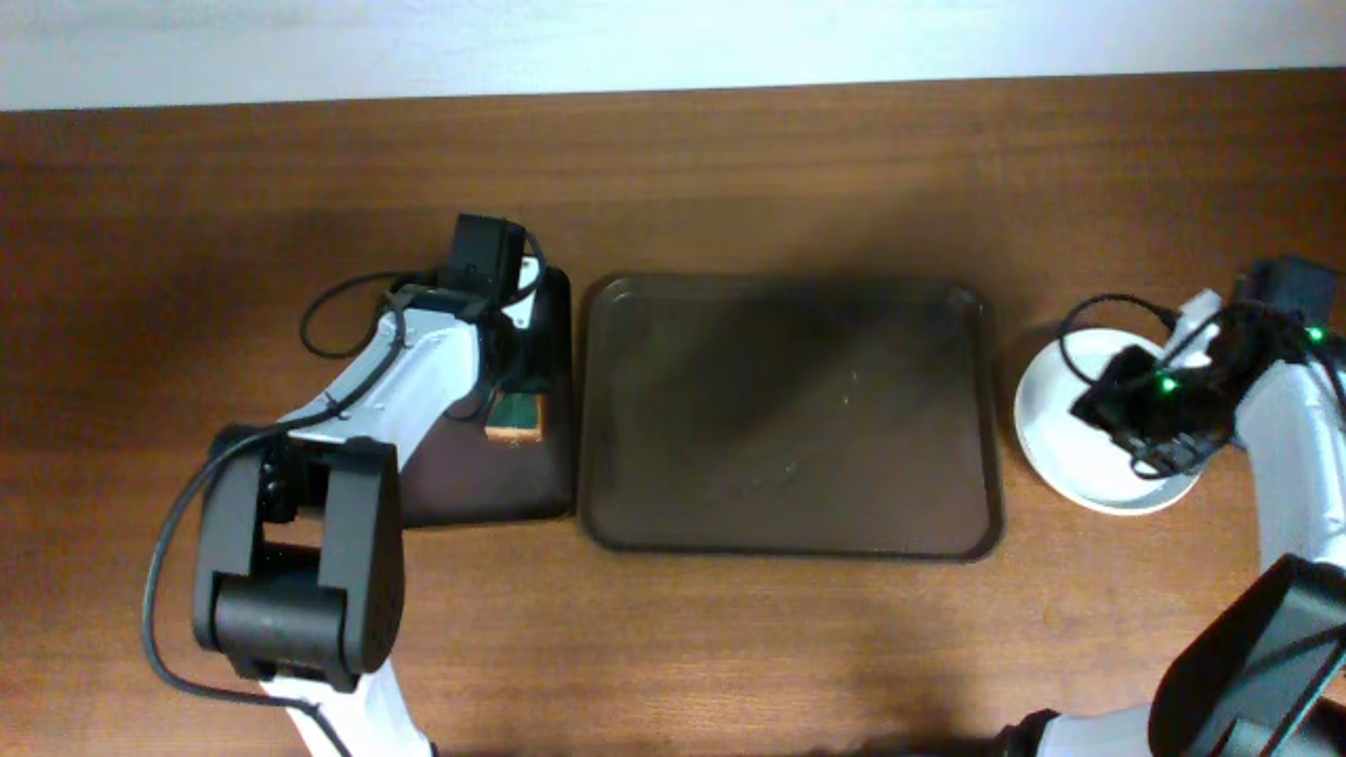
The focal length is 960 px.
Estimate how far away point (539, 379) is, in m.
0.858
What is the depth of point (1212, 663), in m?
0.468
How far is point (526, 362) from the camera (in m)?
0.860
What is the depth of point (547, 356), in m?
0.860
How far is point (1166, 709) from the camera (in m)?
0.495
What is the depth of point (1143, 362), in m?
0.765
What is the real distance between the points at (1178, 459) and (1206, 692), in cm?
34.2
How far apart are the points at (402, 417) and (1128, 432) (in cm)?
55.4
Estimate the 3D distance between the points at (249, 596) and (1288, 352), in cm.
60.5
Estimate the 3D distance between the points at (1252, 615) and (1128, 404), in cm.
33.3
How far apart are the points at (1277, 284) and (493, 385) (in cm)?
61.5
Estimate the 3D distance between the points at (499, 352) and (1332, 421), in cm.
52.7
